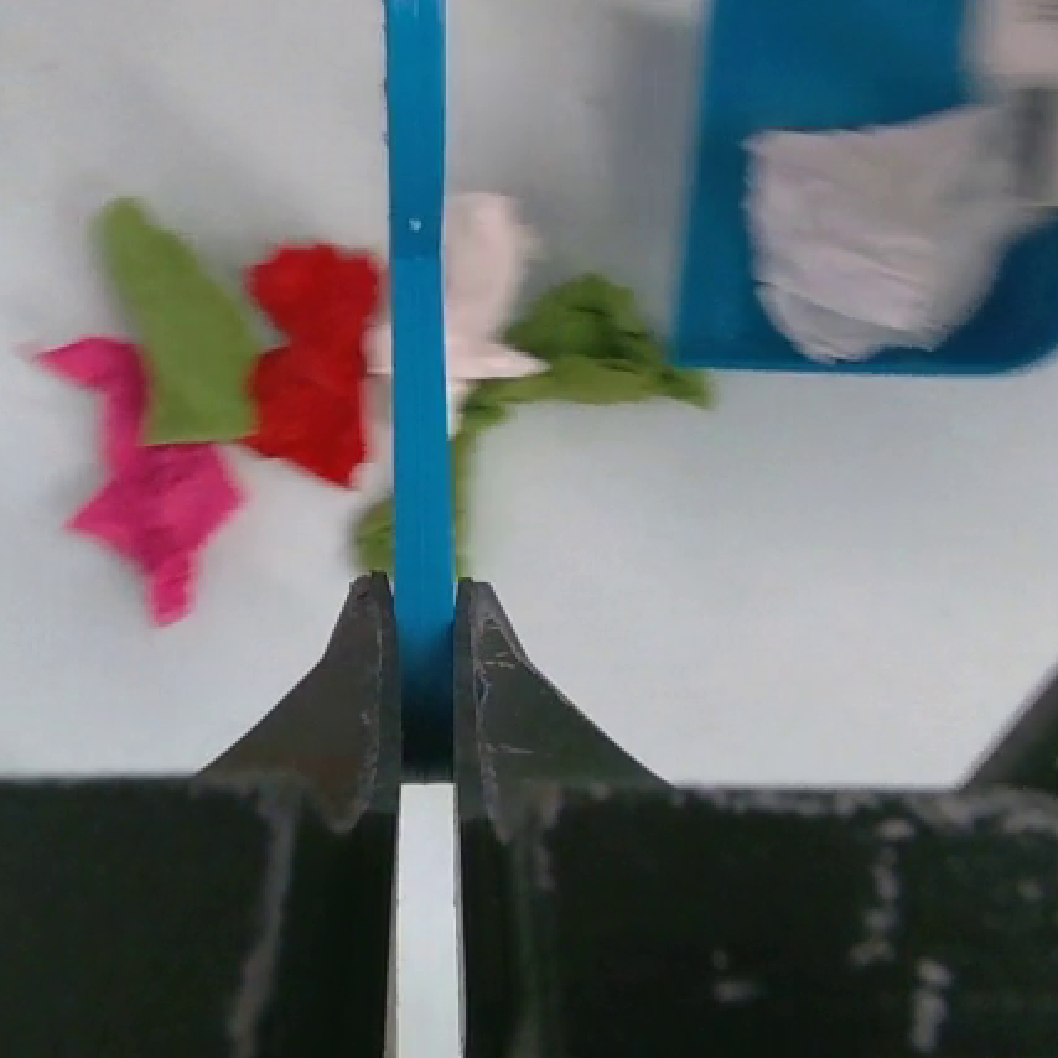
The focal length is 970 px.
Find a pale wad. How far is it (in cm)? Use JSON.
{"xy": [484, 268], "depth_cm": 32.6}
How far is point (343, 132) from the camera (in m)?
0.334
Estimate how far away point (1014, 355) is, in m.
0.263
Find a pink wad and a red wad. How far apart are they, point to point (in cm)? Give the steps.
Pink wad: pixel (152, 491), depth ≈ 34.2 cm
Red wad: pixel (308, 365), depth ≈ 33.4 cm
Gap across the image ≈ 7.1 cm
Depth gap = 34.2 − 33.4 = 0.8 cm
Total distance = √(gap across the image² + depth gap²) = √(7.1² + 0.8²) = 7.1 cm
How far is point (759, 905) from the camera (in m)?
0.033
